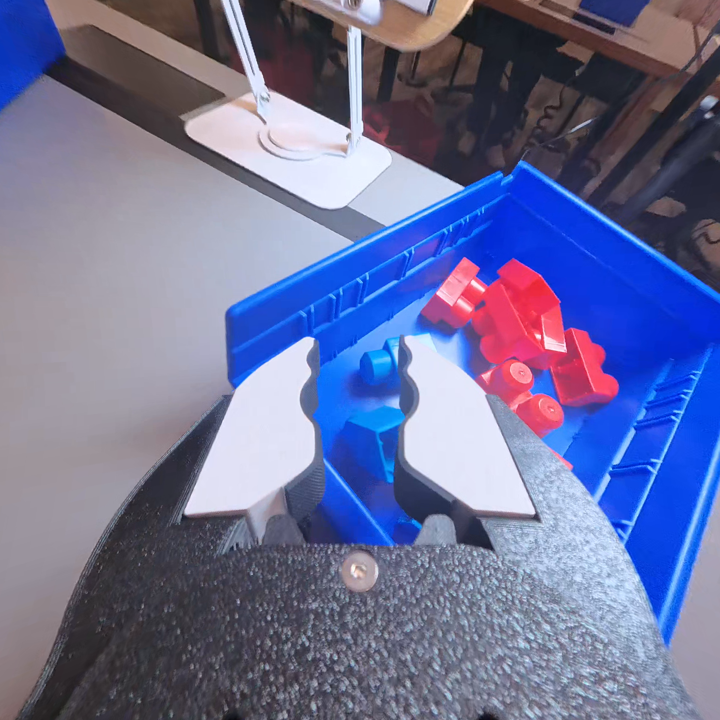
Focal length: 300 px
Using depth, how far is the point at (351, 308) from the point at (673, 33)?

It comes to 1826 mm.

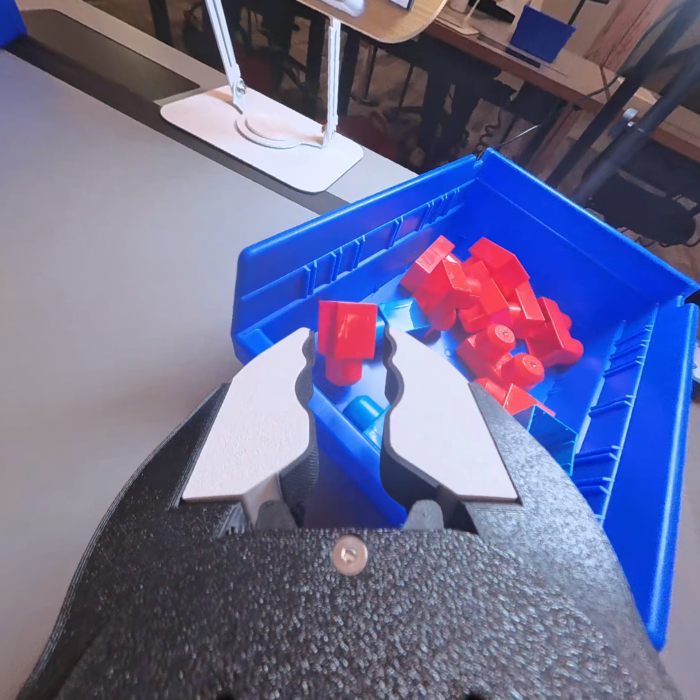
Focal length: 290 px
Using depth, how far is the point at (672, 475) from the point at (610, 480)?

It comes to 24 mm.

